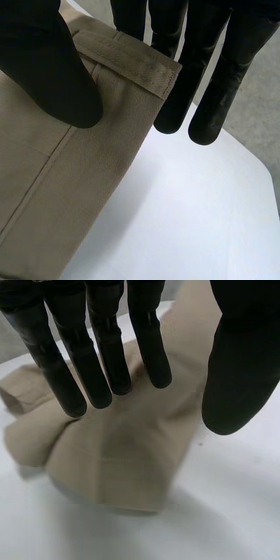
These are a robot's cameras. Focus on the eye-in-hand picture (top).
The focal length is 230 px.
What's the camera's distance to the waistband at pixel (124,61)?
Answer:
107 millimetres.
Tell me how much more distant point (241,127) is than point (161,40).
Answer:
508 millimetres.
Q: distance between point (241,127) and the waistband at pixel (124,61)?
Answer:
617 millimetres.
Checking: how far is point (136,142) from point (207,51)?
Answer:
68 millimetres.
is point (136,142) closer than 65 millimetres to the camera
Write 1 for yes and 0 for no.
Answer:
0
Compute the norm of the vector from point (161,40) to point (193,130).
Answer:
61 millimetres.
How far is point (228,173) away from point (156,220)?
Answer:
261 millimetres.
